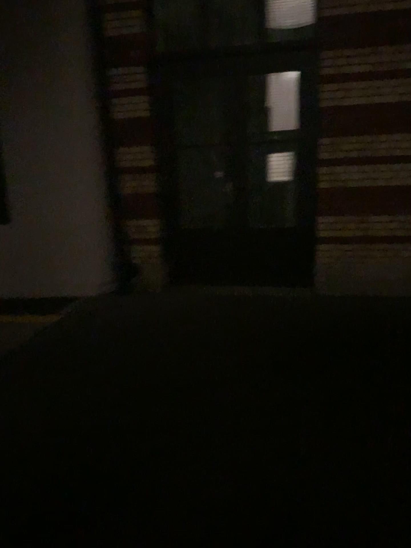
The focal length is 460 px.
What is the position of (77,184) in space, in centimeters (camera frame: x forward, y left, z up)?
(492, 137, 90)

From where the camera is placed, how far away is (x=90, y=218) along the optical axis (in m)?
5.00

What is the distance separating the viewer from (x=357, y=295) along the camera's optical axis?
15.2 ft

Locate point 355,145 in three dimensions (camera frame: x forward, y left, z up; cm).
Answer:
(442, -146, 118)

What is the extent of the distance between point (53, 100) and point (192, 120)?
145cm

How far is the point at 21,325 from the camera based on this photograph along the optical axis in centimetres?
432

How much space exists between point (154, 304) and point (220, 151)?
1.79 m

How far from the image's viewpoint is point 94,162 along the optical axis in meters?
4.89

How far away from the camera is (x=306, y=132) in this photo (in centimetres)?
470

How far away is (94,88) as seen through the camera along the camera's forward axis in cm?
471

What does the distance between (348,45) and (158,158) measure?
216 cm

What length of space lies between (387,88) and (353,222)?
128 centimetres

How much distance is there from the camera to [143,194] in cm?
499

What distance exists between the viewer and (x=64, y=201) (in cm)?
493

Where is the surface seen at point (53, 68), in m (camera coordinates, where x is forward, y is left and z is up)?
(4.65, 1.54, 2.03)

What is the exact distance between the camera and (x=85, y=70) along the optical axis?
4660mm
